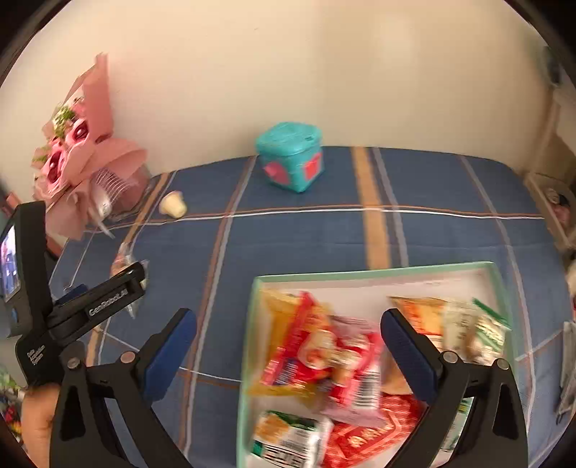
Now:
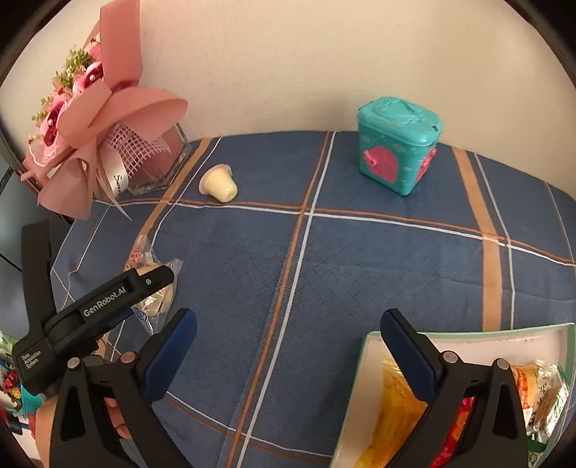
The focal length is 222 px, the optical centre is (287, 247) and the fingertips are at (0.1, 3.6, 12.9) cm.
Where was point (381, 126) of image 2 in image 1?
[268, 147]
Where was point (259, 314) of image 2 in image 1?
[199, 285]
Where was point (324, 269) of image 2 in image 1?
[239, 249]
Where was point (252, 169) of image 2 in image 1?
[197, 191]
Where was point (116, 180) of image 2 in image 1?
[103, 207]
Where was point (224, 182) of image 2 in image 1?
[176, 203]
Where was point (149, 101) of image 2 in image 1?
[122, 153]
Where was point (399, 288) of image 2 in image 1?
[290, 253]
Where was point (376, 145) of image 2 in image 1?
[270, 161]
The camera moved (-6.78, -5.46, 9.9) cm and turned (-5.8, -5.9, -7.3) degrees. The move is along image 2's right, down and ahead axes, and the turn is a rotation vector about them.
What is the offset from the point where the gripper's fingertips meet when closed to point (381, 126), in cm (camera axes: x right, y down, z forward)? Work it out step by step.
Same point in image 1: (268, 147)
Lens distortion: too large to triangulate
Depth by eye ≈ 17.4 cm
Right of the camera ≈ 9.0 cm
Down from the camera ≈ -11.5 cm
Offset = (right, down, depth) - fingertips = (9.0, -11.5, 17.4) - (0.1, 3.6, 12.9) = (8.9, -15.1, 4.5) cm
Between the fingers? no
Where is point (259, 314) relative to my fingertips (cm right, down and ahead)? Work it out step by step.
Same point in image 1: (199, 285)
Lens distortion: small
Without the rotation = (199, 285) rotated by (5.8, 5.9, 7.3) degrees = (223, 252)
Disparity in y = 252 - 314 = -62 px
Pixels from centre = 252 - 247 = 5 px
Depth = (focal length × move down - pixels from centre × move ahead) / disparity = (222 × (-5.46) - 5 × 9.9) / (-62) = (-1212.12 - 49.5) / (-62) = -1261.62 / (-62) = 20.3 cm
Right of the camera ≈ -2.6 cm
Down from the camera ≈ 6.4 cm
Offset = (right, down, depth) - fingertips = (-2.6, 6.4, 20.3) - (0.1, 3.6, 12.9) = (-2.7, 2.8, 7.4) cm
Between the fingers? no
